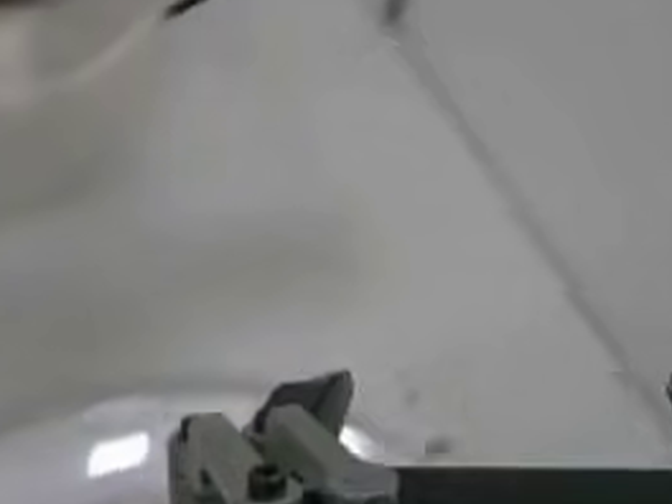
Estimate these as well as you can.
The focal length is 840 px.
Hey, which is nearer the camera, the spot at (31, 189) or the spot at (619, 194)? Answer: The spot at (31, 189).
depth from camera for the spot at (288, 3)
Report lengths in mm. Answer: Approximately 507 millimeters.
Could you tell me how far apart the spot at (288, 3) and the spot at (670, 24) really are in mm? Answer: I get 231 millimeters.
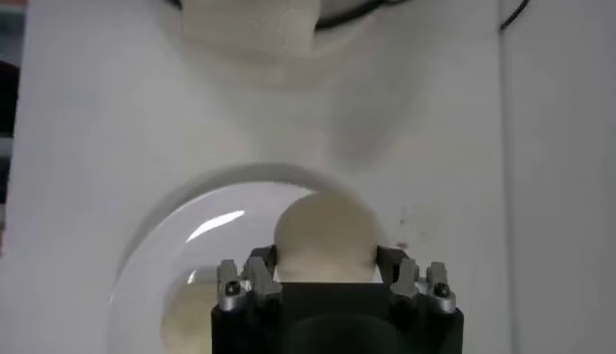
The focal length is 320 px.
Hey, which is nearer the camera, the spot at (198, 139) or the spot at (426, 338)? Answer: The spot at (426, 338).
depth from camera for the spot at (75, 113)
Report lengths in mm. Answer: Approximately 376 millimeters.
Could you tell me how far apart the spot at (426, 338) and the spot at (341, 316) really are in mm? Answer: I get 36 millimeters.
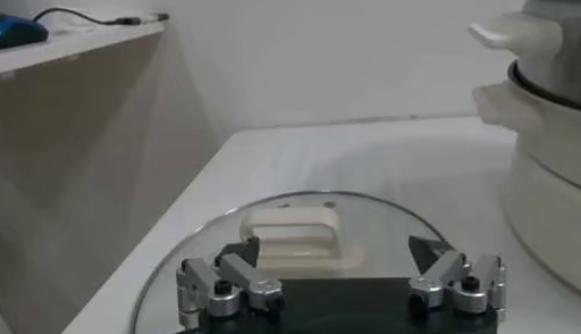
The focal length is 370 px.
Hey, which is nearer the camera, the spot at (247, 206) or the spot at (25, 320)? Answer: The spot at (247, 206).
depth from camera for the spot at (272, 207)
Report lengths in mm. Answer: Approximately 446 millimeters.
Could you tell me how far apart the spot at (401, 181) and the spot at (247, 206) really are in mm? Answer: I get 193 millimeters.
